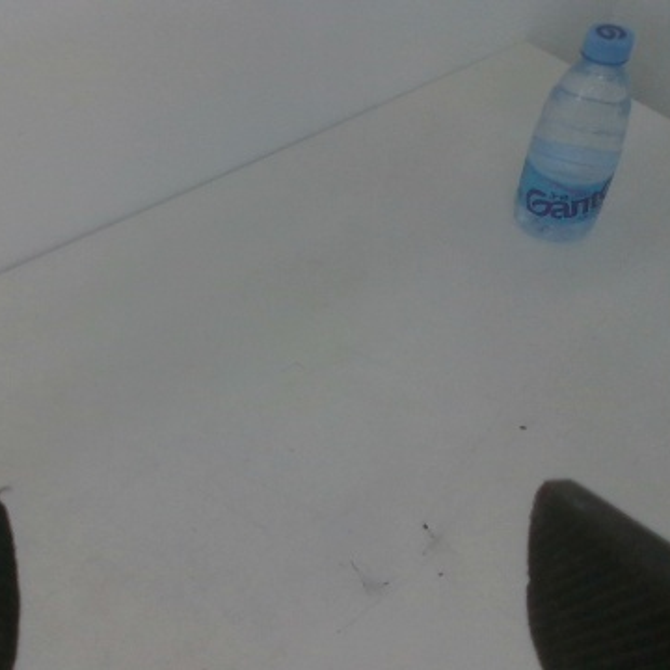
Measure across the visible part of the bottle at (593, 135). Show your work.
Real span ≈ 6.1 cm
Edges: (539, 120), (623, 144)
Span in the image = √((623 - 539)² + (144 - 120)²) = 87 px
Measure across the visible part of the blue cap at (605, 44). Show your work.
Real span ≈ 3.0 cm
Edges: (583, 44), (631, 44)
Span in the image = 631 - 583 = 48 px
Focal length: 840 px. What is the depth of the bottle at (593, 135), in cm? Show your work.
Depth = focal length · real span / span in the image = 840 · 6.1 / 87 = 58.9 cm
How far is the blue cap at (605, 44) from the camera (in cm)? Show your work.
Depth = focal length · real span / span in the image = 840 · 3.0 / 48 = 52.5 cm
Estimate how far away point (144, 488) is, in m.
0.53
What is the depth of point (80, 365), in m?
0.60
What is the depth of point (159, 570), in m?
0.49
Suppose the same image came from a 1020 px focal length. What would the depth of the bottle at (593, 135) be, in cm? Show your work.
Depth = focal length · real span / span in the image = 1020 · 6.1 / 87 = 71.5 cm
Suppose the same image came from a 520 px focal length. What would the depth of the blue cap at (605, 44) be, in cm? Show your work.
Depth = focal length · real span / span in the image = 520 · 3.0 / 48 = 32.5 cm
